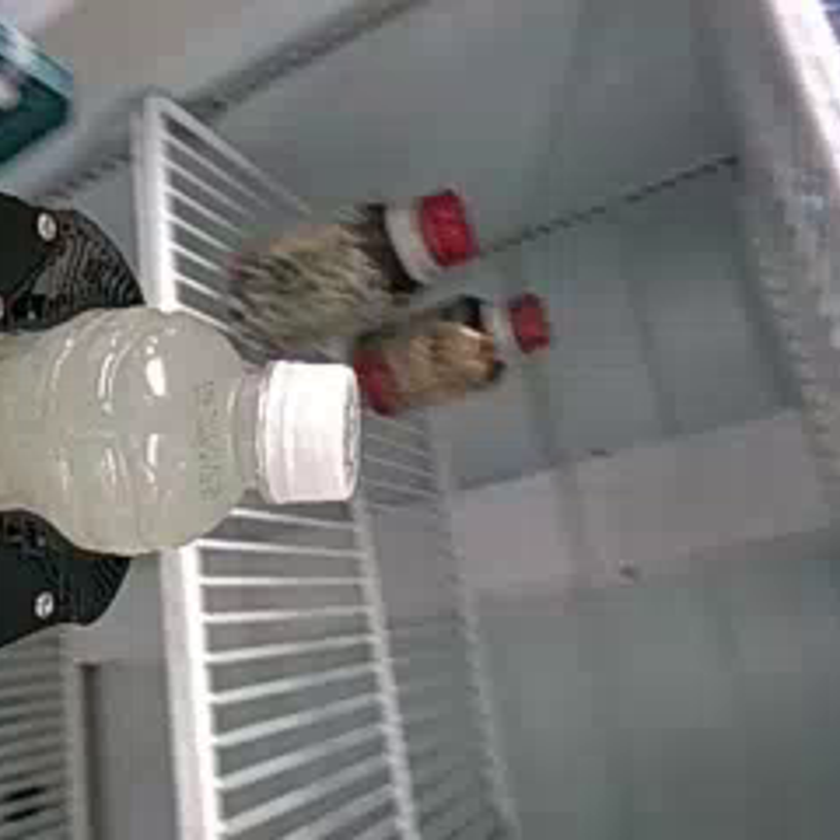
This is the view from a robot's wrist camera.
Find the true width of the bottle at pixel (334, 271). Use cm. -> 5 centimeters
how long is the bottle at pixel (334, 271) actually, not in the image
Use cm. -> 13 centimeters
